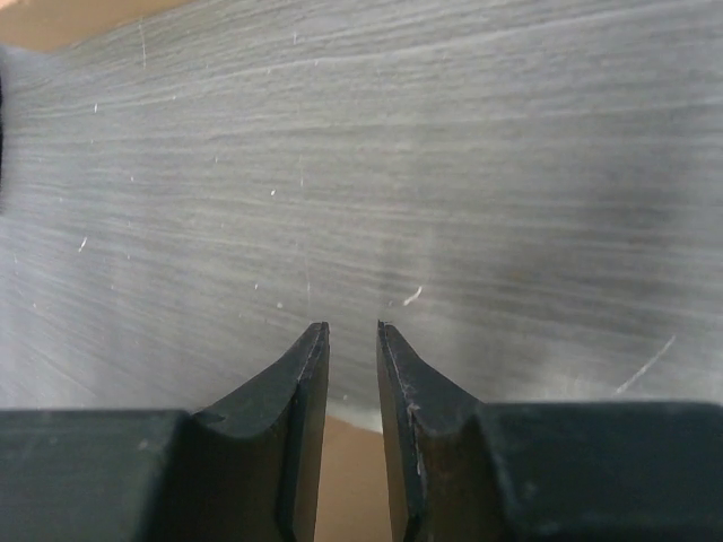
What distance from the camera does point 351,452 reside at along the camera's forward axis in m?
0.238

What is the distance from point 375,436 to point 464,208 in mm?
123

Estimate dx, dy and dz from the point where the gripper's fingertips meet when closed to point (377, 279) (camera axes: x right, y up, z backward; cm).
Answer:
(1.3, 1.6, -6.4)

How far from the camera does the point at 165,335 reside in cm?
33.6

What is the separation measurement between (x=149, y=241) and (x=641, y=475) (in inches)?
13.78

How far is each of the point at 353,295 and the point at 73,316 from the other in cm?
35.0

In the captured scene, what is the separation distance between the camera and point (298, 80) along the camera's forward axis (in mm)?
226

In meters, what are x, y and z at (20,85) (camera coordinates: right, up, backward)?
(-0.335, 0.191, -0.439)

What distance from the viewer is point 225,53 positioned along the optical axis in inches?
10.07

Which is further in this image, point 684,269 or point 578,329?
point 578,329

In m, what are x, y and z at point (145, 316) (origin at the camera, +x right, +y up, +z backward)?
(-0.167, -0.032, -0.351)

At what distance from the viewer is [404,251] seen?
20.2 cm

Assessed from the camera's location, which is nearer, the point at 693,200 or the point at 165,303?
the point at 693,200

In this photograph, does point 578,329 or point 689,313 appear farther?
point 578,329

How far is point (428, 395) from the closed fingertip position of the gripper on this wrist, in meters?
0.067

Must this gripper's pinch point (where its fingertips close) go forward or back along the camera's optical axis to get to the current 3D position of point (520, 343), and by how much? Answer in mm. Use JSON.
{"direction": "forward", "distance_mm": 27}

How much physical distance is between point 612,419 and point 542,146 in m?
0.149

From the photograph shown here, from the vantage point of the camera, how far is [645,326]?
150 millimetres

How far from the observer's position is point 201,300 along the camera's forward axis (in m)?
0.302

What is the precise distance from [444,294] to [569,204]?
61 mm

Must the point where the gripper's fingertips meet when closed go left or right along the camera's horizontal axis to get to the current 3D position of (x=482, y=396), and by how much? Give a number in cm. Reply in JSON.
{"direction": "right", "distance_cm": 5.7}

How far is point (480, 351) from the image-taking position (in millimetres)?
187

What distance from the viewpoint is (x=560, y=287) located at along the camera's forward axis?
0.539ft

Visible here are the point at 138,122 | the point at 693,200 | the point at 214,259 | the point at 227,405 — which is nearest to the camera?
the point at 227,405

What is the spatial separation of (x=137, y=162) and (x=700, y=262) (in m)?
0.341

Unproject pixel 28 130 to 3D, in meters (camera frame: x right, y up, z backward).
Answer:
(-0.329, 0.147, -0.443)

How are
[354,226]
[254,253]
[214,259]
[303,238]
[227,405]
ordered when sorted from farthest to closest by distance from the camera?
[214,259], [254,253], [303,238], [354,226], [227,405]
